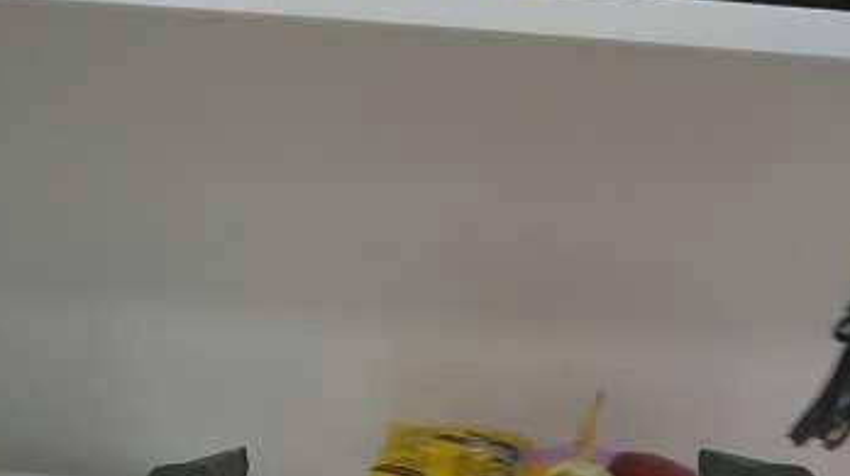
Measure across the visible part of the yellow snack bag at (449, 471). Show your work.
Actual span: about 8.4 cm
Opposite edges: (373, 467), (517, 475)
Apparent span = sqrt((517 - 373)^2 + (475 - 467)^2) = 144 px
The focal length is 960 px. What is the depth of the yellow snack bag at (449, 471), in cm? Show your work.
Depth = focal length * actual span / apparent span = 960 * 8.4 / 144 = 56.0 cm
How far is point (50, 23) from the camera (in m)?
0.602
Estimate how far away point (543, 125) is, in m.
0.618
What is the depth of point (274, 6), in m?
0.371
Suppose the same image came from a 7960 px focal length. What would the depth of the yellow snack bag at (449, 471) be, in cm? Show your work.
Depth = focal length * actual span / apparent span = 7960 * 8.4 / 144 = 464.3 cm
